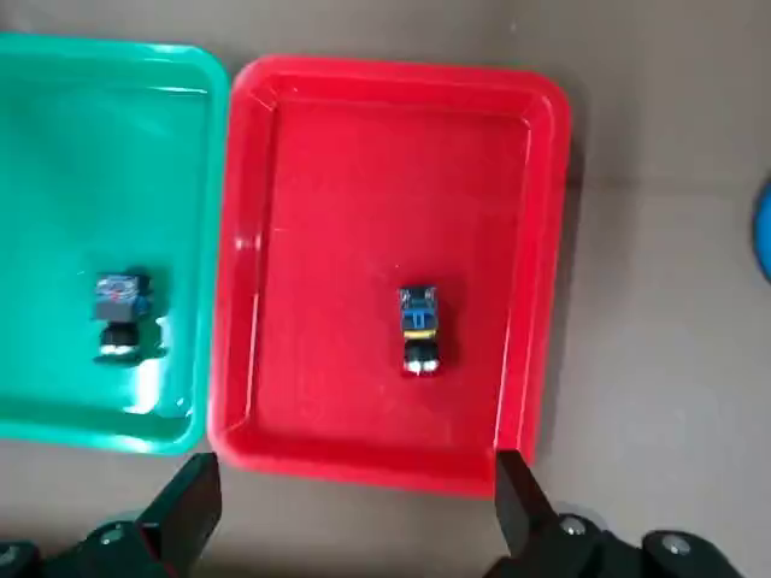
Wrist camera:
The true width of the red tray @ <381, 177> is 26.0 cm.
